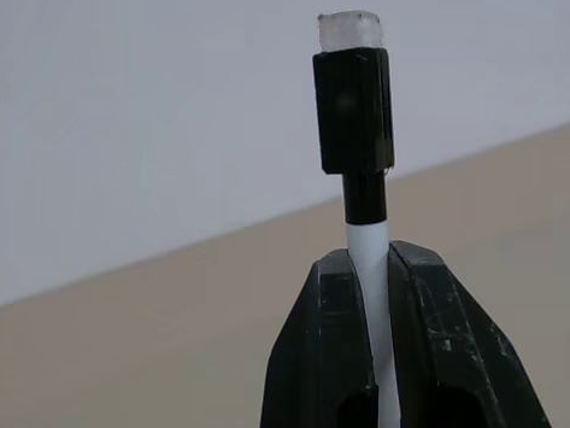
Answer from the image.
Of the point at (203, 229) and the point at (440, 341), the camera is farther from the point at (203, 229).
The point at (523, 392) is at a depth of 2.4in.
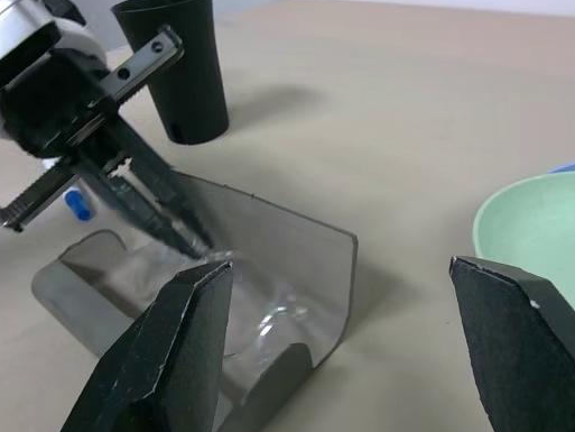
Of the point at (382, 297) and the point at (214, 350), the camera is farther from the point at (382, 297).
The point at (293, 407) is at a depth of 7.0in.
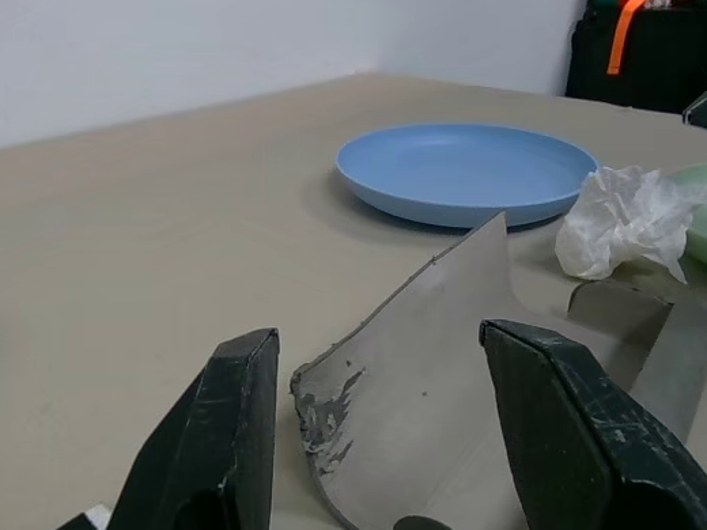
Of the point at (329, 513) and the point at (131, 393), the camera is farther from the point at (131, 393).
The point at (524, 474) is at a depth of 3.4in.
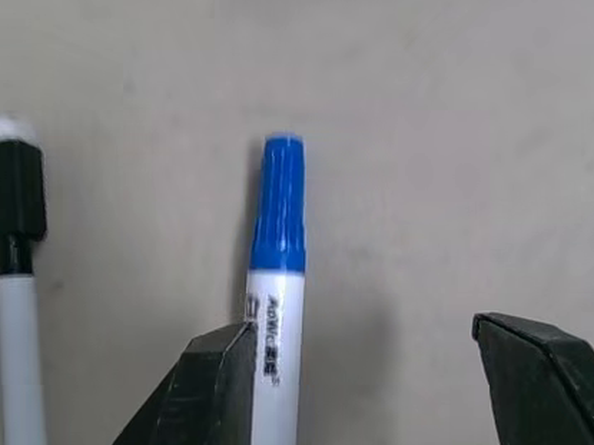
The point at (176, 86) is at a depth of 5.7in.
